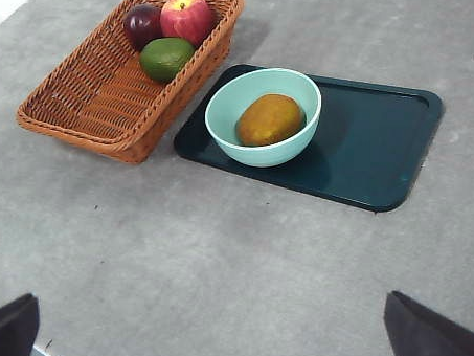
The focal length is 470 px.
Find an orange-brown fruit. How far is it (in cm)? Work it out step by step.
Position in the image: (269, 120)
Opposite edges: (238, 135), (299, 105)
Size in the image = √((299 − 238)² + (135 − 105)²) = 68 px
True size ≈ 7.1 cm
Distance = focal length × true size / size in the image = 470 × 7.1 / 68 = 49.1 cm
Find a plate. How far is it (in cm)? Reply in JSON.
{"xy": [370, 145], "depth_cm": 48.8}
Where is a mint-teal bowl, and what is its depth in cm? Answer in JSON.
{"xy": [291, 150], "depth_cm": 44.9}
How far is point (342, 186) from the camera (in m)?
0.465
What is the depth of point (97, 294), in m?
0.465
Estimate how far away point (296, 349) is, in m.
0.384
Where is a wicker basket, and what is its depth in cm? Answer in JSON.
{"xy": [94, 103], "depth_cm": 64.4}
